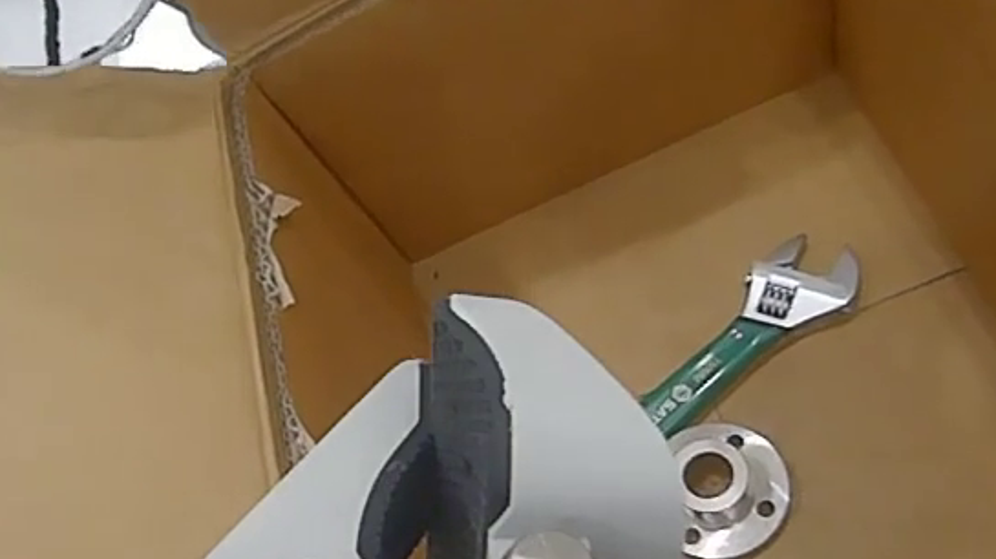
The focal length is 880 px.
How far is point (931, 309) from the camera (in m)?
0.337
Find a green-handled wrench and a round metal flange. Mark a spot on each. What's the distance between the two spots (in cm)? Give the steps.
Green-handled wrench: pixel (748, 320), depth ≈ 35.5 cm
Round metal flange: pixel (724, 494), depth ≈ 33.1 cm
Offset across the image ≈ 7.0 cm
Depth offset = 35.5 − 33.1 = 2.4 cm
Total distance = √(offset across the image² + depth offset²) = √(7.0² + 2.4²) = 7.4 cm
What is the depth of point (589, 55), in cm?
33.8
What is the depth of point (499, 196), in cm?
39.8
